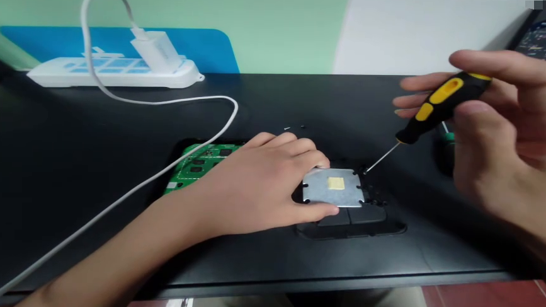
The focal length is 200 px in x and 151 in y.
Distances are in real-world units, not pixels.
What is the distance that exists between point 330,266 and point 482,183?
6.01 inches

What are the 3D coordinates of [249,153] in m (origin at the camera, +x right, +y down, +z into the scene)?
(-0.020, 0.000, 0.180)

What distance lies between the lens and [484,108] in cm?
9.0

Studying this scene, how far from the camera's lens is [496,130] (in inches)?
3.21

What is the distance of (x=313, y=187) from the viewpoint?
0.680 feet

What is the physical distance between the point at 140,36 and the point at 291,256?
0.389 meters

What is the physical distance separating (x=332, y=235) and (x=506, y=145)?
0.161 metres

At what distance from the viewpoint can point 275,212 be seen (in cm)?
15.9

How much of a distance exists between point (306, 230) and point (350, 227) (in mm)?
42

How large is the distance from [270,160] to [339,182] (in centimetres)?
9.2

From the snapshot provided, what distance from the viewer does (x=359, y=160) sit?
0.231m

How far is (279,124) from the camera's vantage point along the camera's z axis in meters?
0.283

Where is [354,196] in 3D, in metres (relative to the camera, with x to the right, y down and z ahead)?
(0.085, 0.058, 0.205)

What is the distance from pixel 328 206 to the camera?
185 mm

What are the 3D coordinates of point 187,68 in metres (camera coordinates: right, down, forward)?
(-0.143, -0.193, 0.344)

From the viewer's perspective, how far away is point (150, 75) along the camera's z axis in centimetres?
32.8

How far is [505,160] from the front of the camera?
0.086m
